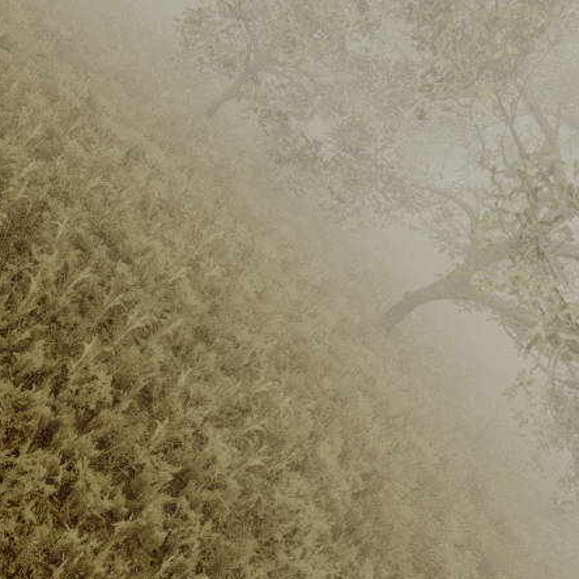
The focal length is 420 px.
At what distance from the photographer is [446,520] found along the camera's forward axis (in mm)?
7589

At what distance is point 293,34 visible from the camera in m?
8.17

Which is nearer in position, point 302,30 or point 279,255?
point 302,30

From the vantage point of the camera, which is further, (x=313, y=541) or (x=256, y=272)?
(x=256, y=272)

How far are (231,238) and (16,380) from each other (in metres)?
5.50

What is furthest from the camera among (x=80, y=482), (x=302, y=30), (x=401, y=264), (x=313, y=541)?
(x=401, y=264)

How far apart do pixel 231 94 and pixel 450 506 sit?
37.5 feet

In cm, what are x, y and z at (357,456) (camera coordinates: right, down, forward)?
(99, 251, 682)

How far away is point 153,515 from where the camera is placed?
3.74 meters

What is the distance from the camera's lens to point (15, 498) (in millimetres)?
3175

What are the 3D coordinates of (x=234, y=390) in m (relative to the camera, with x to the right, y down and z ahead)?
(-0.67, 1.16, 5.01)

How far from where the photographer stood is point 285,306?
8322 mm

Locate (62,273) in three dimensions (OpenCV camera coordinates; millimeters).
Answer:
(-2835, -203, 4924)

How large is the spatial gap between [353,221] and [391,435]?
10950 millimetres

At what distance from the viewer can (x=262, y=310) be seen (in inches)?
290

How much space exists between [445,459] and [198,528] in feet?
22.8

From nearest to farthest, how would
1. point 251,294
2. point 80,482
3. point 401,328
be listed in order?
point 80,482 < point 251,294 < point 401,328

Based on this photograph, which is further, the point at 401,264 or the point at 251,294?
the point at 401,264

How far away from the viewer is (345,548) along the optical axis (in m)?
5.49

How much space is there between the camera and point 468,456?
1028 cm

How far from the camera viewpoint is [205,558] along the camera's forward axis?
13.5 feet

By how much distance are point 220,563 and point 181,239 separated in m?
4.43

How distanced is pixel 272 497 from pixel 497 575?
5347mm
